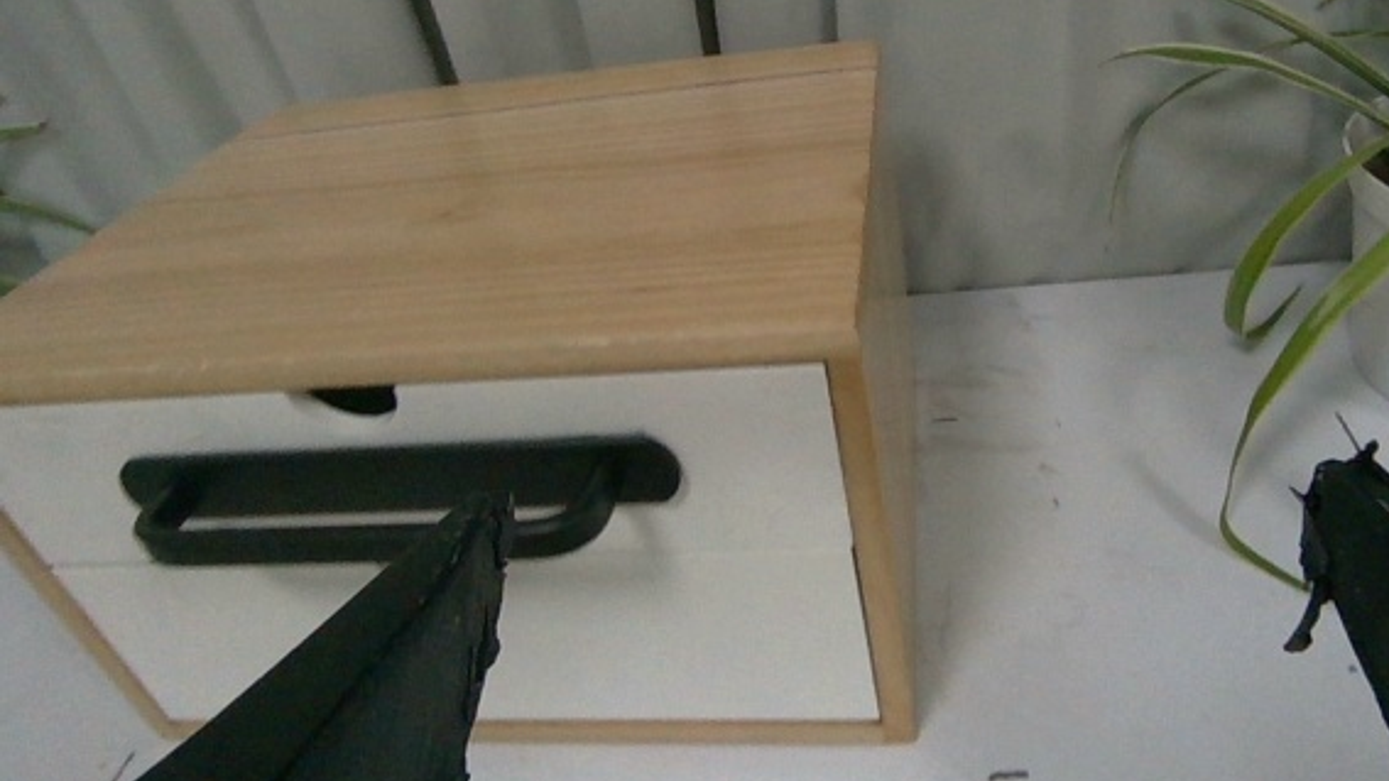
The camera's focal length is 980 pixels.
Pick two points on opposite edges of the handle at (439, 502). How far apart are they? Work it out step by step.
Actual size ≈ 19.3 cm
Edge pixels: (137, 514), (673, 493)
Size in the image = √((673 - 137)² + (514 - 493)²) = 536 px
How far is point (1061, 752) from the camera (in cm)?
39.2
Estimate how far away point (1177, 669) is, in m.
0.42
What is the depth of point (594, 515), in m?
0.30
